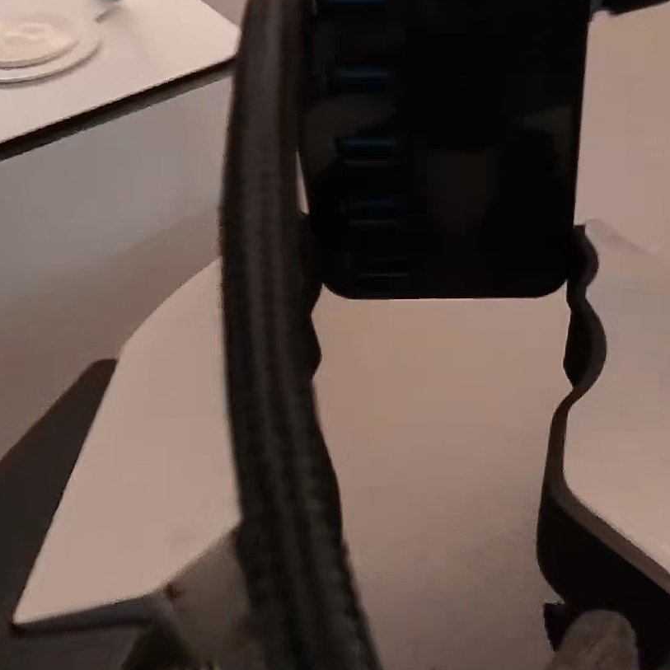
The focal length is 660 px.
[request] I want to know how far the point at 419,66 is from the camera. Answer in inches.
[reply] 3.9 inches
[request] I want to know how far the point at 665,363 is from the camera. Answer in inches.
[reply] 3.3 inches
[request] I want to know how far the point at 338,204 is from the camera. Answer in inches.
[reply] 4.6 inches
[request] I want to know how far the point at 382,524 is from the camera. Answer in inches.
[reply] 9.3 inches
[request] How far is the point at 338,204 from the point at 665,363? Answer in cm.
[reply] 6.1 centimeters
